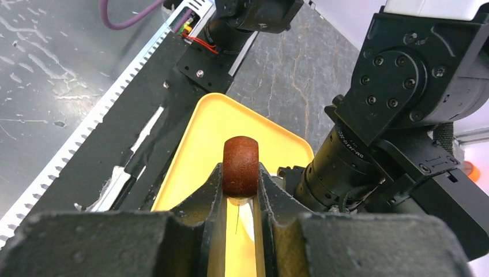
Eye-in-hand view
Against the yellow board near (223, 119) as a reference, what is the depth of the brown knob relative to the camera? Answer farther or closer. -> closer
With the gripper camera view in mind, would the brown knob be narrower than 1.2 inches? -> yep
